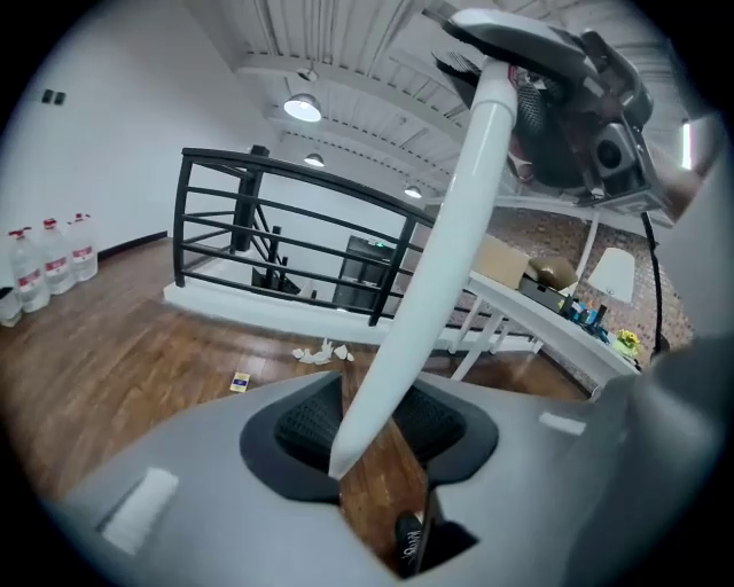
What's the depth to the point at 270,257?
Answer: 3.30 m
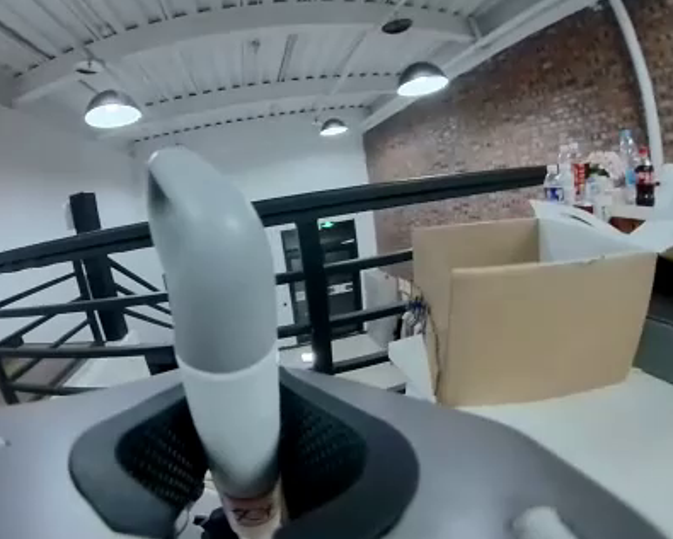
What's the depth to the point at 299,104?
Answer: 5.05 m
